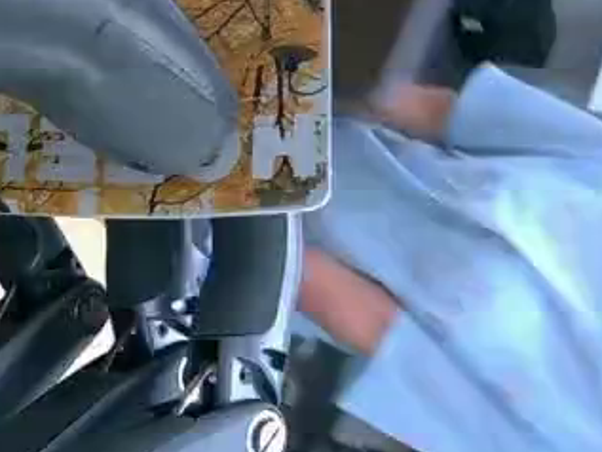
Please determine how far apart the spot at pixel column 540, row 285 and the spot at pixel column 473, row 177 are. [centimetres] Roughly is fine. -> Approximately 13 cm.
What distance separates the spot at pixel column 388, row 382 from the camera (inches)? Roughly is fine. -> Approximately 35 in.
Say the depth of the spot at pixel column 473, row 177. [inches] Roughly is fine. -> Approximately 36 in.
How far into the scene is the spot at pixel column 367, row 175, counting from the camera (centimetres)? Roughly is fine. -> Approximately 94 cm.
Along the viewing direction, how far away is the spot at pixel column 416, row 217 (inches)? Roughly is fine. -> Approximately 36 in.
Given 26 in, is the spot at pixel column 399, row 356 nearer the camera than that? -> Nope.
